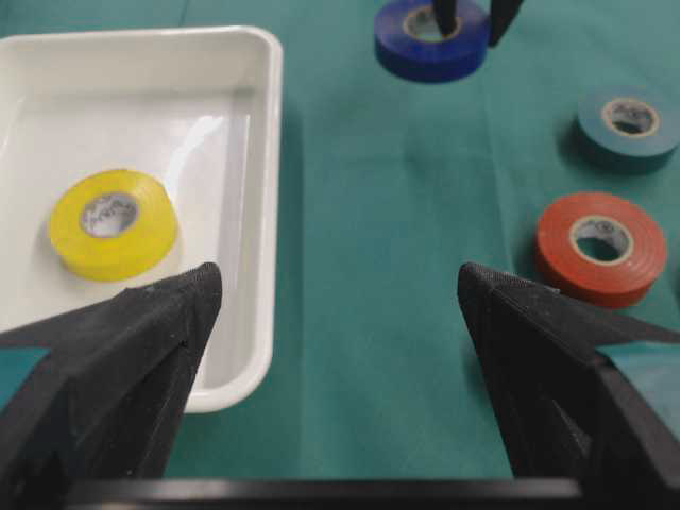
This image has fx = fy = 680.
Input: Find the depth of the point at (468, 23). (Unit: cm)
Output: 41.7cm
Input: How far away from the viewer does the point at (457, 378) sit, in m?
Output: 0.371m
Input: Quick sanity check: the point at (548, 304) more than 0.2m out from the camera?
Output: no
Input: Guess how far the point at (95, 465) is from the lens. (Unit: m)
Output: 0.122m
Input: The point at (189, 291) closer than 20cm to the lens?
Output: yes
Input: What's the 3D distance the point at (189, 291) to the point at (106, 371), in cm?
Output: 4.1cm
